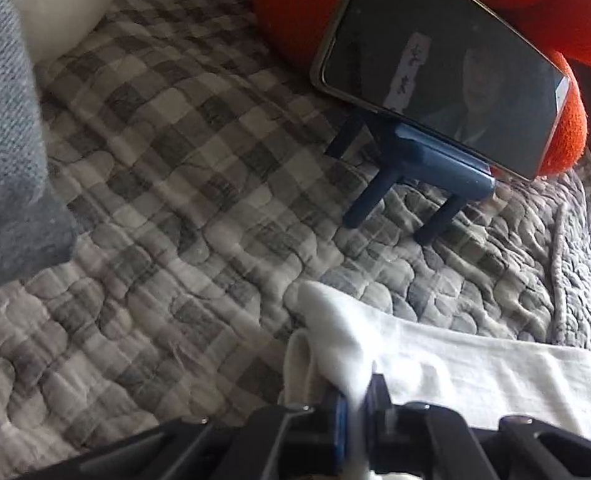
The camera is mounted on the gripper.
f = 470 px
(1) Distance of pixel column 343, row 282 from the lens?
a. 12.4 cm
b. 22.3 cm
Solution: b
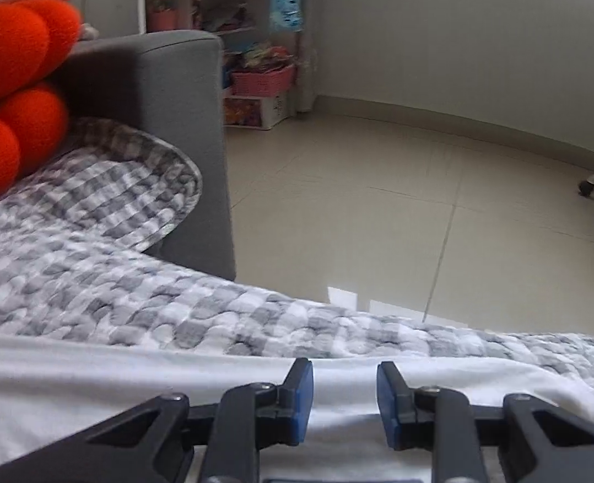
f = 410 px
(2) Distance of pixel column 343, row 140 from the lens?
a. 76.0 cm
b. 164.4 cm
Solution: b
